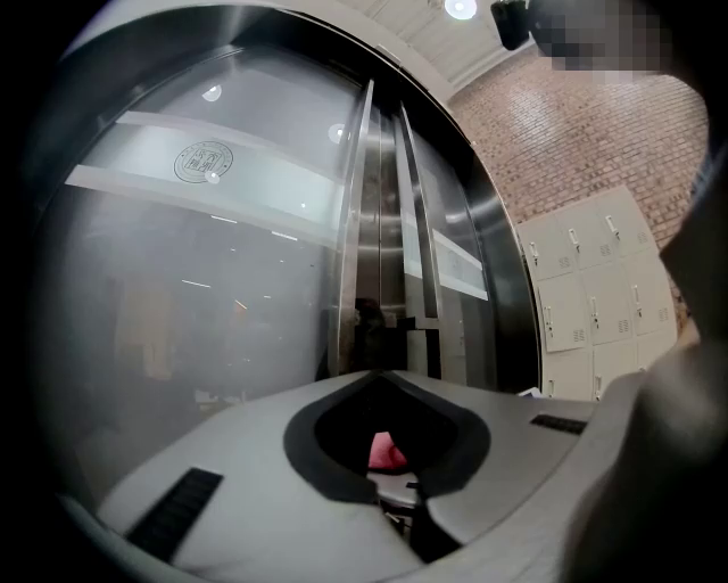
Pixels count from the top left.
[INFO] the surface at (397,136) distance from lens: 692 mm
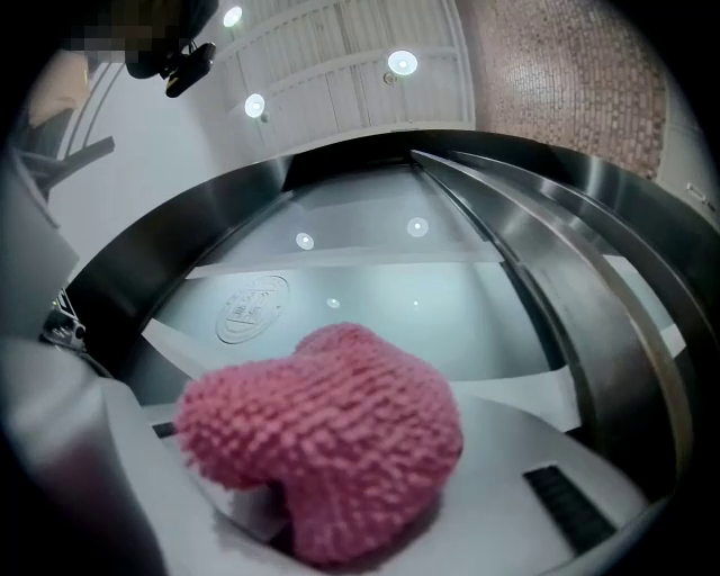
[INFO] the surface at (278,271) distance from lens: 270 mm
